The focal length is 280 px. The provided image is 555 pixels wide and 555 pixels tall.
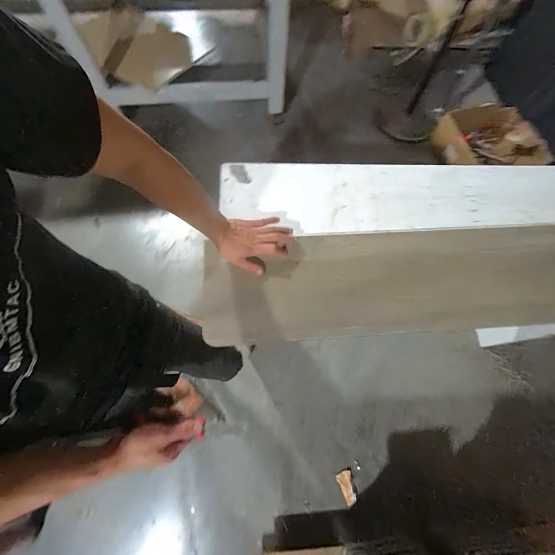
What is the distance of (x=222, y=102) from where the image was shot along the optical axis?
170.2 centimetres

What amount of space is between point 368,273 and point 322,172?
294mm

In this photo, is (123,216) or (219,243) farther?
(123,216)

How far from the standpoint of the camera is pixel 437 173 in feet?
2.44

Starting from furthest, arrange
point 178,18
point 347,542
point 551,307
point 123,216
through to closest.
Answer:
point 178,18 → point 123,216 → point 347,542 → point 551,307

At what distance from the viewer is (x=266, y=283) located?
24.04 inches

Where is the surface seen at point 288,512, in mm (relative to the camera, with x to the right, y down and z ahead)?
(46, 959, 1142)

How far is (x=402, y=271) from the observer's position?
64.5cm

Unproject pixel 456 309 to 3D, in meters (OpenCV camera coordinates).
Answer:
(0.394, 0.070, 0.614)

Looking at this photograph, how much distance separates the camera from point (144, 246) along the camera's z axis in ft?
4.79

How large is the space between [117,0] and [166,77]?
0.51m

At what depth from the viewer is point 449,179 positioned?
2.415 feet

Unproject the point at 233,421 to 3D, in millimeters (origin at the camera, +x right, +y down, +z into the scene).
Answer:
(-211, 694, 1348)

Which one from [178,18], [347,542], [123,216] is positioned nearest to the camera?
[347,542]

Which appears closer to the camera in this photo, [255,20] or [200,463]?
[200,463]

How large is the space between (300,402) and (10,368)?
125.8cm

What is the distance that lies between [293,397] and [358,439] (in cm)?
33.0

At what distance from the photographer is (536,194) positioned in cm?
73.8

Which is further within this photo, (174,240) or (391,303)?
(174,240)

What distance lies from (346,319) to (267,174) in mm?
421

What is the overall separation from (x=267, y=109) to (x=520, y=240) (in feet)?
5.26

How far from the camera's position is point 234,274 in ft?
2.01

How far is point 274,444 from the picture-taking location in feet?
4.24
